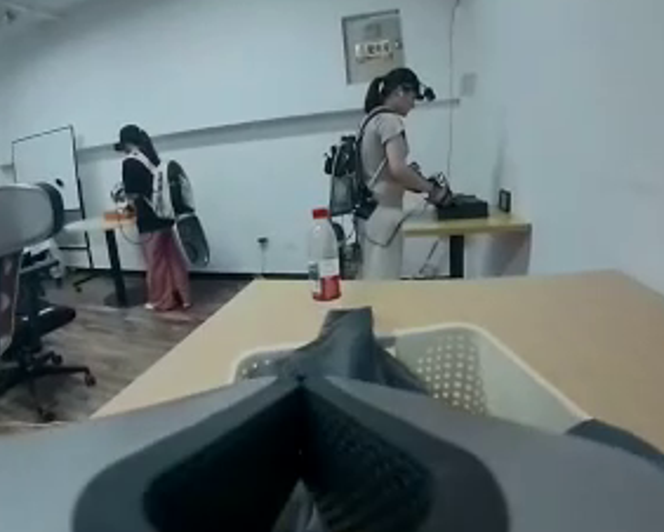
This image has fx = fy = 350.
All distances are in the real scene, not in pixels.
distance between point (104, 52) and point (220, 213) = 2.12m
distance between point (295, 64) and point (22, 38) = 3.68m
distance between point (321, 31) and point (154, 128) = 1.83m
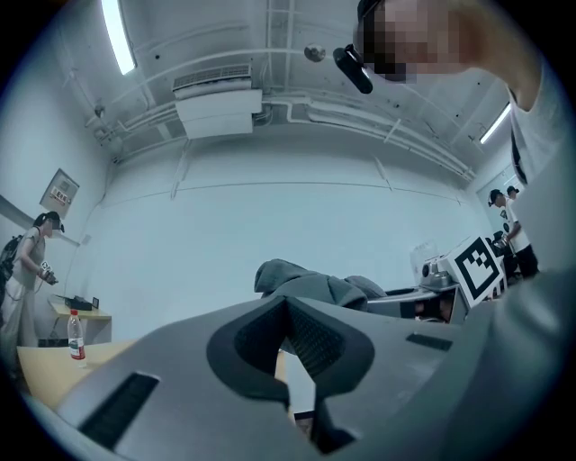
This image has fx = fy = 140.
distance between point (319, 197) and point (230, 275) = 1.10m
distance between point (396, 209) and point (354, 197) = 0.62m
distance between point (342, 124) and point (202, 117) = 1.66m
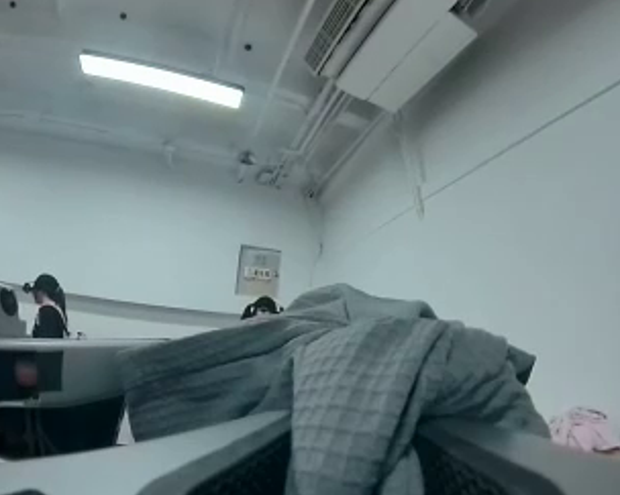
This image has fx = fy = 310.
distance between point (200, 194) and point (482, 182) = 2.88m
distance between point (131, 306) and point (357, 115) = 2.89m
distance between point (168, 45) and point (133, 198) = 1.58m
